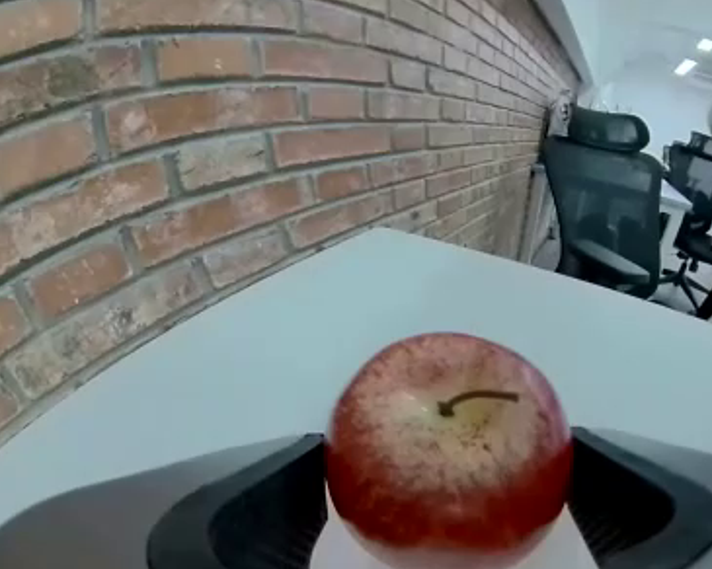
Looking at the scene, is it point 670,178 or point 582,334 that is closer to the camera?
point 582,334

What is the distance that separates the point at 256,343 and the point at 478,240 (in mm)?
872

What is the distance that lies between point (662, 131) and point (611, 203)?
3.959 m

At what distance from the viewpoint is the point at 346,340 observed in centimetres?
28.8

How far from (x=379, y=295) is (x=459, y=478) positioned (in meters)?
0.298

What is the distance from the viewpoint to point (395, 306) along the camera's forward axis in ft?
1.054

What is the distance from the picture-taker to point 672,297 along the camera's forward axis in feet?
4.150

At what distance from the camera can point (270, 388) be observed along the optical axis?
249 millimetres

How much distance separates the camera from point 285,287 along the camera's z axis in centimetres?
38.8

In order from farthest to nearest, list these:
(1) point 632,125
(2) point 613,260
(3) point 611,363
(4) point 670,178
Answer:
(4) point 670,178 > (1) point 632,125 > (2) point 613,260 > (3) point 611,363

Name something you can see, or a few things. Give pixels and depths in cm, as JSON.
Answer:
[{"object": "apple", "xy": [447, 439], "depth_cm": 5.5}]

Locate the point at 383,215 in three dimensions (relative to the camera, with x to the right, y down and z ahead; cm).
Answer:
(4.8, -13.2, 55.5)

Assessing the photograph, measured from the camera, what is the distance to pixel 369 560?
0.415 ft

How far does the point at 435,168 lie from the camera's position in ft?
2.106

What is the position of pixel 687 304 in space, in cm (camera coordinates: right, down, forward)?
(216.6, 11.4, 115.4)

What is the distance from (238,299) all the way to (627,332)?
1.490 feet

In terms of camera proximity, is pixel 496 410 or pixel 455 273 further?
pixel 455 273

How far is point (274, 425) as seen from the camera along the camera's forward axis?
0.216m
